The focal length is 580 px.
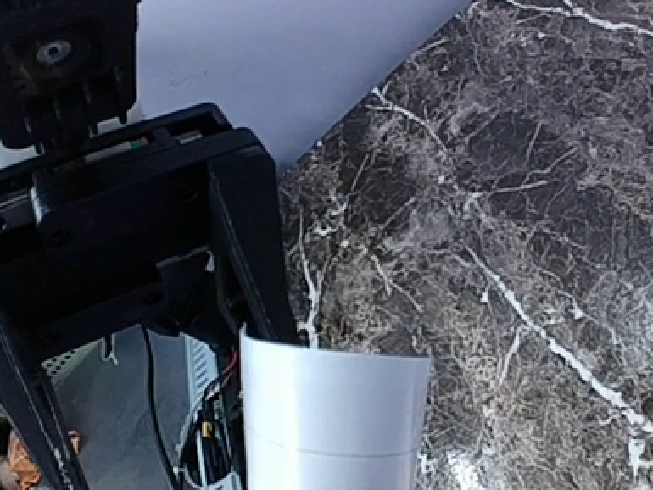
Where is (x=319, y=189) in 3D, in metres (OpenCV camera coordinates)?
(-0.007, -0.056, 0.586)

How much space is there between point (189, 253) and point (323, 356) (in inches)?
5.06

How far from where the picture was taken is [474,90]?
49.7cm

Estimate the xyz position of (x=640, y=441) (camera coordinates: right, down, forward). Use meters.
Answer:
(0.167, 0.104, 0.266)

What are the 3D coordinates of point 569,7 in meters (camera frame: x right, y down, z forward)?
(0.217, -0.212, 0.461)

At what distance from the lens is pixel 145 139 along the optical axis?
0.169 meters

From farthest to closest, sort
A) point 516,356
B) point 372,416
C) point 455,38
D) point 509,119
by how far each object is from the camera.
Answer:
point 455,38, point 509,119, point 516,356, point 372,416

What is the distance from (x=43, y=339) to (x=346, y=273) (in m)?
0.336

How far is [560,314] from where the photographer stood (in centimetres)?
33.9

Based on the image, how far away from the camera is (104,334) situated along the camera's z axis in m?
0.191

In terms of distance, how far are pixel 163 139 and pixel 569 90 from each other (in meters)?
0.357

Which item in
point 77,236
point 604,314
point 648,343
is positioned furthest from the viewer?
point 604,314

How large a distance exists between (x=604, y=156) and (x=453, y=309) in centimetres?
15.1

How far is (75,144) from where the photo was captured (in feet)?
0.529

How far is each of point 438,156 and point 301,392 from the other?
1.427ft

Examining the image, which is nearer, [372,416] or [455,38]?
[372,416]

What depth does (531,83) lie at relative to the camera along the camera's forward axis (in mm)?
450

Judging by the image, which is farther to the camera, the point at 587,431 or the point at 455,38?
the point at 455,38

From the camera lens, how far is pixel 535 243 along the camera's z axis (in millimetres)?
378

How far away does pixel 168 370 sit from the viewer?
0.612 metres

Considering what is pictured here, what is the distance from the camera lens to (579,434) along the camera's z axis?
0.963 feet

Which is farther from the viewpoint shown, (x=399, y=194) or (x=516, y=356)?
(x=399, y=194)

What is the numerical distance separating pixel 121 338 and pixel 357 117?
0.419m
